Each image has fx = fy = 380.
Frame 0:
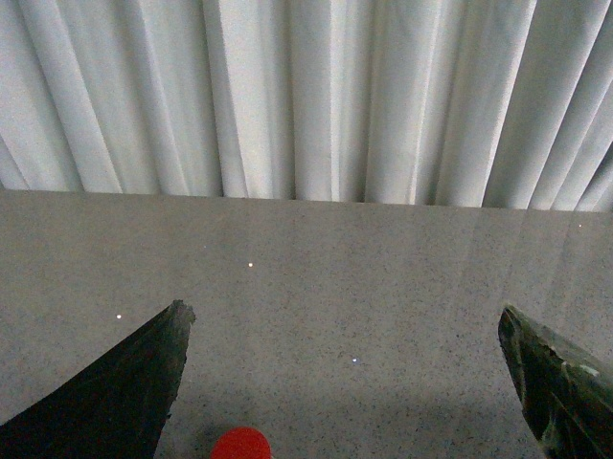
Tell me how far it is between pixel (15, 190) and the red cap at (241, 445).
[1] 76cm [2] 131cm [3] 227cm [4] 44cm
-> 1
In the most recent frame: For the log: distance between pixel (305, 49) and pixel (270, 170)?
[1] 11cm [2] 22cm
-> 2
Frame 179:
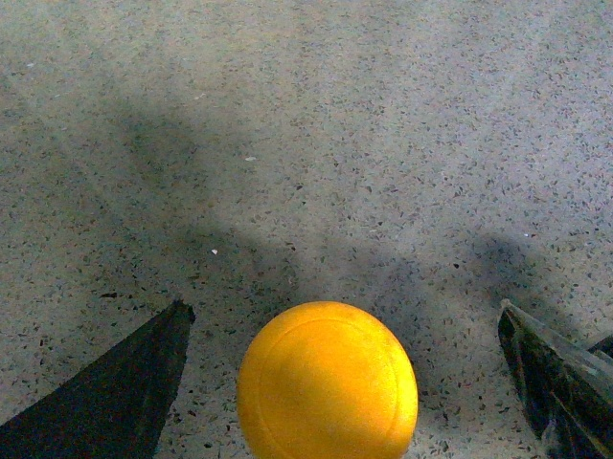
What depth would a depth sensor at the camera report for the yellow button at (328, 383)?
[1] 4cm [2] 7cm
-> 2
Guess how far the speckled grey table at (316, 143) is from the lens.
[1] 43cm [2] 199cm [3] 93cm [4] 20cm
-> 4
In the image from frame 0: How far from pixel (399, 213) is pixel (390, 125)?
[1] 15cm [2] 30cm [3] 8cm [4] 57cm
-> 1
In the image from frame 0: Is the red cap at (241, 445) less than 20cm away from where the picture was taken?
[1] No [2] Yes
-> 1
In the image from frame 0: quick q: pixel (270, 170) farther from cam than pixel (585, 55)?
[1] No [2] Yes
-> 2
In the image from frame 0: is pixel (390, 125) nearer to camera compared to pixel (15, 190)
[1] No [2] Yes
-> 2
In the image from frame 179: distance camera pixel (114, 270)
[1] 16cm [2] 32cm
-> 1
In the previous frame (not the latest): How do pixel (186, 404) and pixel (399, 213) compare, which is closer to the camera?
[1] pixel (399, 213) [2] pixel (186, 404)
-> 2
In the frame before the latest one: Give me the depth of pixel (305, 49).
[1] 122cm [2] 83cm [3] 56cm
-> 3
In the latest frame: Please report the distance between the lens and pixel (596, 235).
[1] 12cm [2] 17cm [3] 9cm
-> 2
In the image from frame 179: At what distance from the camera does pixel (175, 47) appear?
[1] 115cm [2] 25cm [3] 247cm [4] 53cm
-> 2
